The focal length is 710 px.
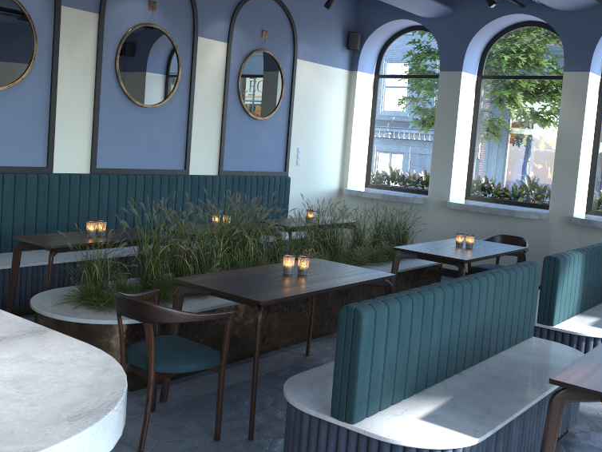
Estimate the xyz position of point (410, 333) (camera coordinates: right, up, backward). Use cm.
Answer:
(51, -50, -334)

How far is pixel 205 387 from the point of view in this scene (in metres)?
4.60

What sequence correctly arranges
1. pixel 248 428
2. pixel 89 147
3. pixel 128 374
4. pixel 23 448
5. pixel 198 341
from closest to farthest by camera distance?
pixel 23 448 < pixel 248 428 < pixel 128 374 < pixel 198 341 < pixel 89 147

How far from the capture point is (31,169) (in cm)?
632

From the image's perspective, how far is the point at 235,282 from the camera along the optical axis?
4254 mm

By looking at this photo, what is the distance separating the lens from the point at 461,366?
3.86m

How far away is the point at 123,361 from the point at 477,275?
1984 millimetres

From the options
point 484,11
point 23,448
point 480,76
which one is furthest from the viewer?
point 480,76

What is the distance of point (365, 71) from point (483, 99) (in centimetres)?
178

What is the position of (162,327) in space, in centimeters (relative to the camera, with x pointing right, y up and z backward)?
(-88, -64, -451)

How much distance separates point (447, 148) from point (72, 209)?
4.94 m

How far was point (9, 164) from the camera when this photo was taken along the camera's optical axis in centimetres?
618

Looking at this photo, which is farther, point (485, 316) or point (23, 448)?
point (485, 316)

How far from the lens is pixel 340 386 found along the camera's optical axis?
3058mm

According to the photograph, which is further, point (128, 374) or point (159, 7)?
point (159, 7)

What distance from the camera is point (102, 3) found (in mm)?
6656

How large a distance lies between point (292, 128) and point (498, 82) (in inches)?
110

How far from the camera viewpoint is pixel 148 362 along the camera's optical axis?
3.57 metres

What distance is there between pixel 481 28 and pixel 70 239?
600cm

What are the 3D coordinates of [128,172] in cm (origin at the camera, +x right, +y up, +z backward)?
(-176, 54, -719)

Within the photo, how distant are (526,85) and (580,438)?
587 cm

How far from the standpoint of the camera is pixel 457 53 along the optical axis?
9.14m
